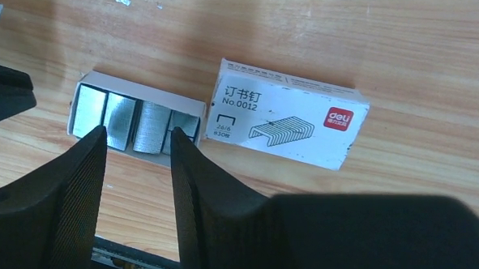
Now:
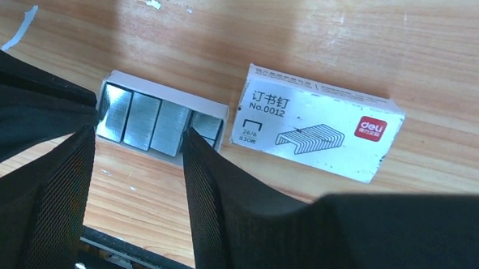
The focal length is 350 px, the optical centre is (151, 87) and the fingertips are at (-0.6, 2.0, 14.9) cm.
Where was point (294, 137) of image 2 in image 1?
[267, 130]
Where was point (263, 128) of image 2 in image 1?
[237, 122]
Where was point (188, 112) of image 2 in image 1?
[167, 111]
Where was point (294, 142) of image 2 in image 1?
[267, 134]
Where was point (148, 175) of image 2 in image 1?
[124, 172]
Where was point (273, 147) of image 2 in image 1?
[247, 141]
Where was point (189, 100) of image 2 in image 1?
[165, 98]
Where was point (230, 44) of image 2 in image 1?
[202, 39]
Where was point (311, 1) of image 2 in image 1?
out of view
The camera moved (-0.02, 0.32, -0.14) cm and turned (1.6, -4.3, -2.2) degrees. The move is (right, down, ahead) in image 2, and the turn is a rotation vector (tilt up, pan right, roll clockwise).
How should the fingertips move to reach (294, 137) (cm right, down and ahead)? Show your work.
Same point in image 1: (267, 130)
Lens distortion: small
With the camera's turn undone = (267, 130) rotated by (-1.6, 4.3, 2.2) degrees = (295, 146)
Disparity in y = 146 - 137 = 9 px, too small to triangulate
Depth: about 13.2 cm
Right of the camera = (x - centre x) * depth / focal length = (294 - 151) * 13.2 / 350 = 5.4 cm
Down from the camera = (y - centre y) * depth / focal length = (137 - 87) * 13.2 / 350 = 1.9 cm
From the fingertips = (right, down, depth) - fingertips = (5.4, 1.9, 13.2) - (-0.6, 2.0, 14.9) = (6.0, -0.1, -1.7) cm
Between the fingers? no
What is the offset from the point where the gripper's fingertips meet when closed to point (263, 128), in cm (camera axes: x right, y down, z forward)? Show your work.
Same point in image 1: (237, 122)
Lens distortion: small
With the camera's turn undone = (237, 122) rotated by (-1.6, 4.3, 2.2) degrees = (264, 137)
Disparity in y = 137 - 128 = 9 px, too small to triangulate
Depth: about 13.5 cm
Right of the camera = (x - centre x) * depth / focal length = (263 - 151) * 13.5 / 350 = 4.3 cm
Down from the camera = (y - centre y) * depth / focal length = (128 - 87) * 13.5 / 350 = 1.6 cm
From the fingertips = (right, down, depth) - fingertips = (4.3, 1.6, 13.5) - (-0.6, 2.0, 14.9) = (4.9, -0.4, -1.4) cm
Between the fingers? maybe
